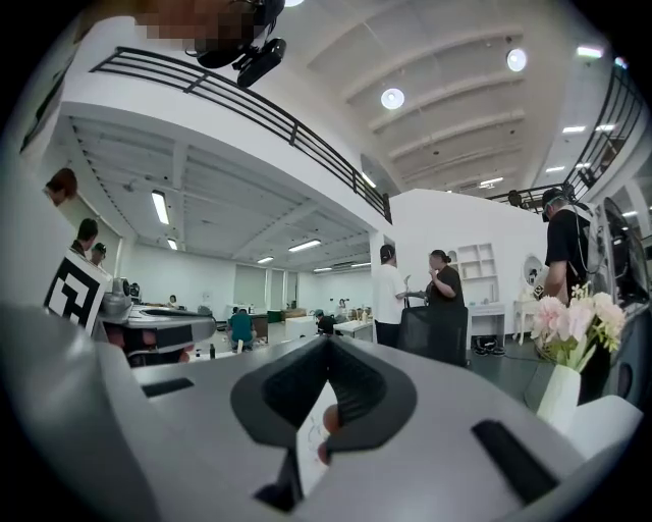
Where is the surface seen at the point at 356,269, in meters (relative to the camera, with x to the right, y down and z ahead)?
(1.446, 0.387, 7.889)

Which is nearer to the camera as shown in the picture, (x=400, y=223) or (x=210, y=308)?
(x=400, y=223)

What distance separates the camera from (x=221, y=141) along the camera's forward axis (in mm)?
1074

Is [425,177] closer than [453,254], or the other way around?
[453,254]

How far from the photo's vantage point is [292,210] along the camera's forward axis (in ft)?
9.443

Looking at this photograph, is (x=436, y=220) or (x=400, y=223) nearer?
(x=436, y=220)

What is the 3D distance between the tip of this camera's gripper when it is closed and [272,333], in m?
6.196

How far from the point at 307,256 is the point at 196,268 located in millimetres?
4714

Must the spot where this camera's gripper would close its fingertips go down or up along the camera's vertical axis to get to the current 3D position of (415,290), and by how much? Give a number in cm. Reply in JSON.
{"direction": "down", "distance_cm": 59.9}

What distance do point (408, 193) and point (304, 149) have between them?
3047 millimetres

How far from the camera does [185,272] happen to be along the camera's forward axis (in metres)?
4.901

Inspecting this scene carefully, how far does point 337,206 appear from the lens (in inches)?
91.62

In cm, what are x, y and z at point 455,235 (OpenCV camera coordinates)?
(281.4, -60.0, 280.8)

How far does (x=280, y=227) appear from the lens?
127.68 inches

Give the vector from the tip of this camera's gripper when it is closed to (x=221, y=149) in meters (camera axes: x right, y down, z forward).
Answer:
(-1.062, -1.187, 1.054)

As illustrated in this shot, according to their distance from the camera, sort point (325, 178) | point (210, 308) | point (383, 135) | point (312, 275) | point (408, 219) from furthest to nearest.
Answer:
point (312, 275) → point (210, 308) → point (383, 135) → point (408, 219) → point (325, 178)

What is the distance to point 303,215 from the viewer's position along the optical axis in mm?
2710

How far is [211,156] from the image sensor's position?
1.461m

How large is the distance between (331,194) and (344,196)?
0.372 metres

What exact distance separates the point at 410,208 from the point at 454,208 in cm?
113.1

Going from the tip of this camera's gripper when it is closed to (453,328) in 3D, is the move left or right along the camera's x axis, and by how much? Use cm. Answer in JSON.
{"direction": "right", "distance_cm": 83.6}

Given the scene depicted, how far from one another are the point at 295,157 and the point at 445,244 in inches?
133.97

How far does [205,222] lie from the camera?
10.233 ft

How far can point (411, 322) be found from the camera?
1044 mm

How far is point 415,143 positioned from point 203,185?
693.6 cm

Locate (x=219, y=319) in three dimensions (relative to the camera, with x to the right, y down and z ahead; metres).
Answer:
(-4.612, 2.441, 5.555)

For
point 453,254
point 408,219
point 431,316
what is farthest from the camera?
point 408,219
